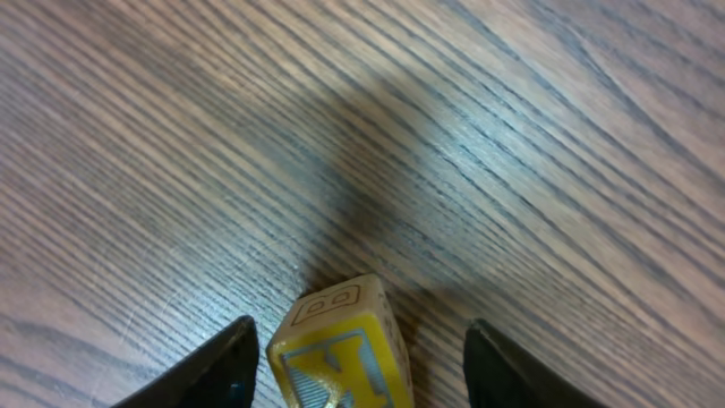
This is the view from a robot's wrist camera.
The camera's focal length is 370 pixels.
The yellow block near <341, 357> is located 8 millimeters from the end effector's fingertips.
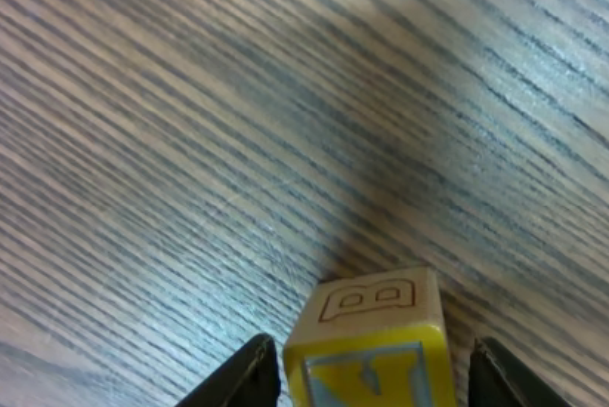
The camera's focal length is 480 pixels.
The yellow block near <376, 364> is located 11 millimeters from the end effector's fingertips.
